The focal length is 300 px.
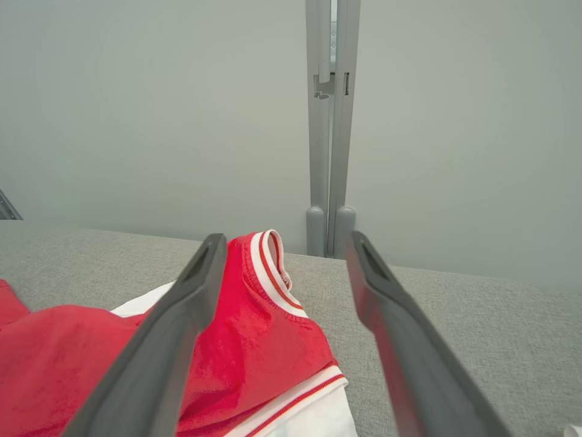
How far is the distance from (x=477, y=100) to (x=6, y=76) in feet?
2.78

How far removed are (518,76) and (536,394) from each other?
0.39 m

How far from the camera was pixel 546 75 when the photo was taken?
1.288 ft

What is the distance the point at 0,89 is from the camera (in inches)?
22.13

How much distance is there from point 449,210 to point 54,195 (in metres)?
0.93

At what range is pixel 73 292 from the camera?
30.7 cm

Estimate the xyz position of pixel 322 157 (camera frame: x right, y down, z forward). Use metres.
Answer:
(0.056, -0.110, 0.548)

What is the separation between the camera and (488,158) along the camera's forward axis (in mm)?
476

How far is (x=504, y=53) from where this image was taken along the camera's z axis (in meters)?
0.39

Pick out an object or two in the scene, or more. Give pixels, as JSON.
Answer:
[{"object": "garment", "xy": [39, 365]}]

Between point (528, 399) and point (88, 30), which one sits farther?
point (88, 30)

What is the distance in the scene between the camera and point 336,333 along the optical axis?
265 millimetres

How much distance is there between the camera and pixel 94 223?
77.5 centimetres

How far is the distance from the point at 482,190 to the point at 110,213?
2.700ft

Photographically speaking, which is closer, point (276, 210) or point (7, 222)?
point (7, 222)

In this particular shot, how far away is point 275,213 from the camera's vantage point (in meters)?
0.65

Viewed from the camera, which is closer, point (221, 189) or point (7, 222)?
point (7, 222)

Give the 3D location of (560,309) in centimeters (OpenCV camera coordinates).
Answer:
(25.6, 8.6, 28.8)
